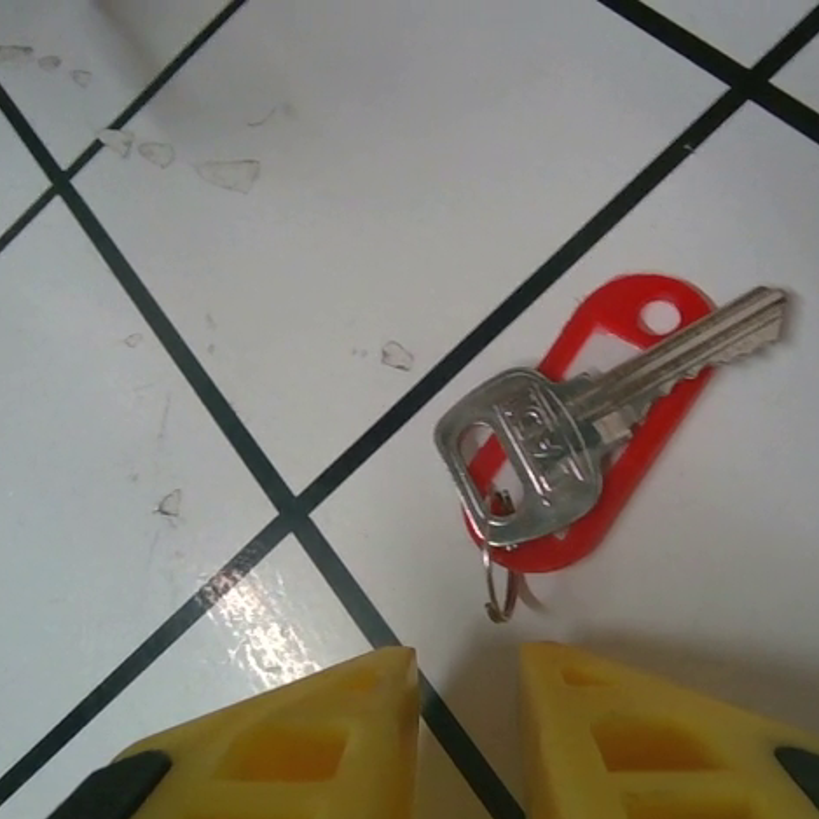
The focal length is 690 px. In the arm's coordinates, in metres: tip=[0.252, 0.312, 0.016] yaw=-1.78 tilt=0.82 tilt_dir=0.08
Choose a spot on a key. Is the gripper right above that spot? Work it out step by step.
Key: pixel (543, 446)
Spot straight below the gripper: (478, 679)
Error right in the image: about 0.012 m
Error up in the image: about 0.032 m
Image right, in the arm's axes = (cos(yaw), sin(yaw)) = (cos(-1.78), sin(-1.78)) = (-0.208, -0.978)
Image up, in the arm's axes = (-sin(yaw), cos(yaw)) = (0.978, -0.208)
Move = error right * image right + error up * image up = 0.012 * (-0.208, -0.978) + 0.032 * (0.978, -0.208) = (0.029, -0.018) m
Goal = tip + move = (0.252, 0.312) + (0.029, -0.018) = (0.281, 0.294) m
Length of the move = sqrt(0.029^2 + (-0.018)^2) = 0.034 m
Lined up (within 0.02 m)? 0.034 >= 0.02, so no
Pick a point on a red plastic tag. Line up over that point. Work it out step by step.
Red plastic tag: pixel (619, 302)
Spot straight below the gripper: (478, 679)
Error right in the image: about 0.024 m
Error up in the image: about 0.054 m
Image right, in the arm's axes = (cos(yaw), sin(yaw)) = (cos(-1.78), sin(-1.78)) = (-0.208, -0.978)
Image up, in the arm's axes = (-sin(yaw), cos(yaw)) = (0.978, -0.208)
Move = error right * image right + error up * image up = 0.024 * (-0.208, -0.978) + 0.054 * (0.978, -0.208) = (0.048, -0.035) m
Goal = tip + move = (0.252, 0.312) + (0.048, -0.035) = (0.300, 0.277) m
Length of the move = sqrt(0.048^2 + (-0.035)^2) = 0.059 m
Lined up before moving (within 0.02 m)? 0.059 >= 0.02, so no
